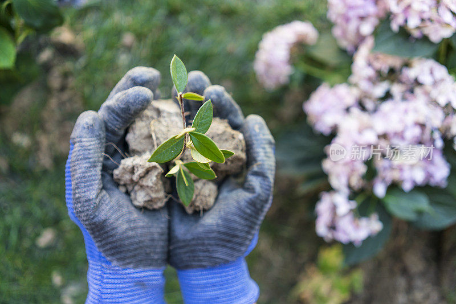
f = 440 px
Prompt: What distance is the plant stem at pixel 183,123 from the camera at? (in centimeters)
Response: 36.8 centimeters

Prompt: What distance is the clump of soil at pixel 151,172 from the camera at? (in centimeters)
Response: 42.1 centimeters

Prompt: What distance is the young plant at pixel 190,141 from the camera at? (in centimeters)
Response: 36.8 centimeters

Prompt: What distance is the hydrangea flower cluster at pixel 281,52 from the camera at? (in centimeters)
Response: 65.2 centimeters

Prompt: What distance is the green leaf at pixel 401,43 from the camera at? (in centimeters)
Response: 53.1 centimeters

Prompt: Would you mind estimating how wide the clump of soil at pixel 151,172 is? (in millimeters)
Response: 112 millimeters

